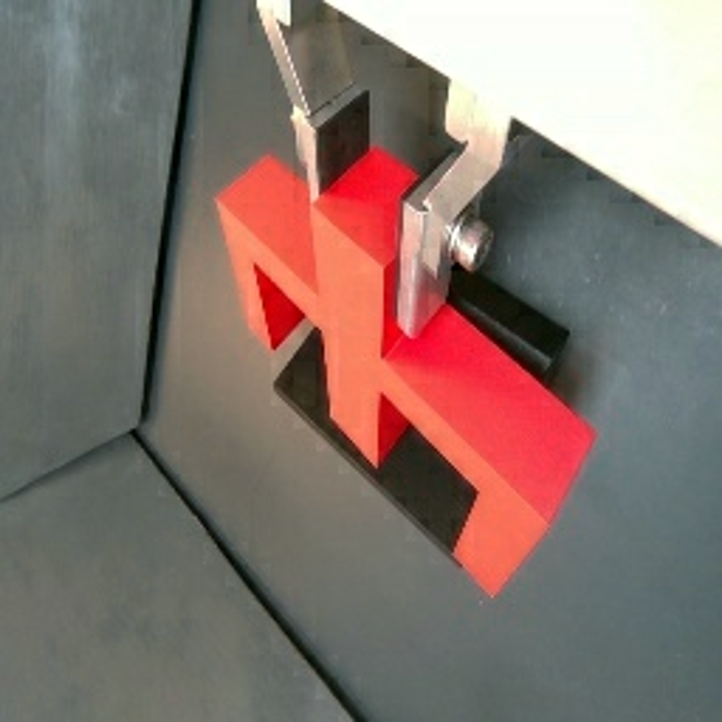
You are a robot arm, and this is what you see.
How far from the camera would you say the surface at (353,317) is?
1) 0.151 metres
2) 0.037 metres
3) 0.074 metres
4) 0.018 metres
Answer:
1
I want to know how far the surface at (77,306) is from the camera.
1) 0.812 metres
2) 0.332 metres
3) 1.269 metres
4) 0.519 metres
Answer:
2
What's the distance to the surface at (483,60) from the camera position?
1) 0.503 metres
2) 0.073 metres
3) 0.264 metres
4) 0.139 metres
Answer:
2
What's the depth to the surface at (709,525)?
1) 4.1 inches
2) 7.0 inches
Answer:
2
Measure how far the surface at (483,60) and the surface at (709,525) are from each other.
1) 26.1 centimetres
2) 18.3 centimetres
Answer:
2
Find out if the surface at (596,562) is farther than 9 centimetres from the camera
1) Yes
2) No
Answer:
1
